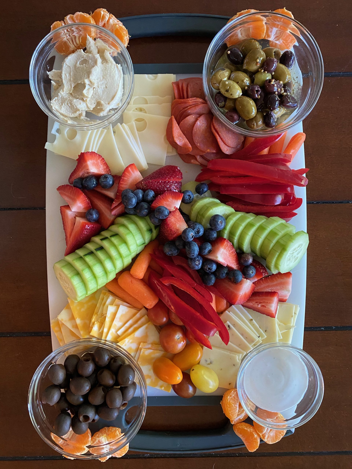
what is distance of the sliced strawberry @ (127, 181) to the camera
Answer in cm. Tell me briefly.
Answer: Roughly 40.1 centimeters.
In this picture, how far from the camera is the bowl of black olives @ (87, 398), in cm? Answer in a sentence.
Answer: That's 36.3 centimeters.
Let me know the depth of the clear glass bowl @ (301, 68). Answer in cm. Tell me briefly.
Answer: Estimated at 42.8 centimeters.
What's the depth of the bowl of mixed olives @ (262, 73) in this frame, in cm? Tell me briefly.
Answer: 39.6 centimeters, roughly.
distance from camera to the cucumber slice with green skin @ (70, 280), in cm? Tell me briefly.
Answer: About 39.1 centimeters from the camera.
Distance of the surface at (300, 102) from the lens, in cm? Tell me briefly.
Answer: Around 42.4 centimeters.
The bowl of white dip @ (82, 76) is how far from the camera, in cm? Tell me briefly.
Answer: Roughly 39.3 centimeters.
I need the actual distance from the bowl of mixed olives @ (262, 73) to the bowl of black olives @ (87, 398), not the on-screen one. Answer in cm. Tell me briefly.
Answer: Approximately 31.4 centimeters.
